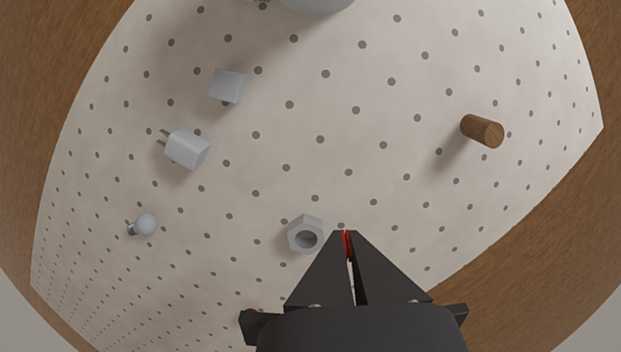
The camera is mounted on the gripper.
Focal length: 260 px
**Question:** Tell me which of the plug at (184, 148) and the point at (290, 255) sits nearer to the lens.
Options: the plug at (184, 148) | the point at (290, 255)
**Answer:** the plug at (184, 148)

**Question:** Tell me which of the nut at (302, 242) and the cylinder at (482, 130) sits nearer to the lens.
Options: the nut | the cylinder
**Answer:** the cylinder

**Question:** Tell me which of the point at (405, 174) and the cube at (227, 85) sits nearer to the lens.
Options: the cube at (227, 85) | the point at (405, 174)
**Answer:** the cube at (227, 85)

